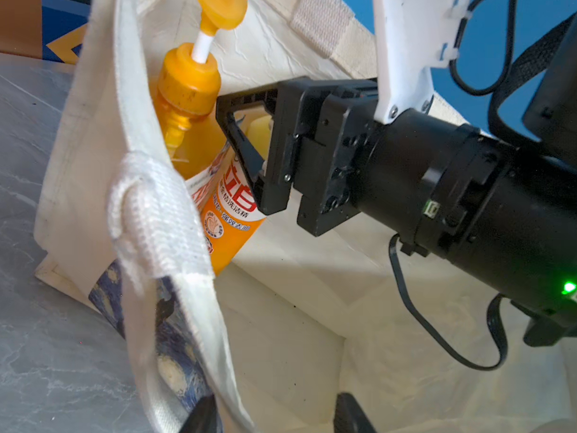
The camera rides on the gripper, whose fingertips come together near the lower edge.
Question: Does the orange dish soap bottle at <232, 217> lie on the left-hand or right-hand side of the gripper? Tell me briefly.
Answer: Going by the photo, left.

Question: Suppose you drive the end effector forward by 9cm. Would you still come up short of the orange dish soap bottle at <232, 217>?
Answer: yes

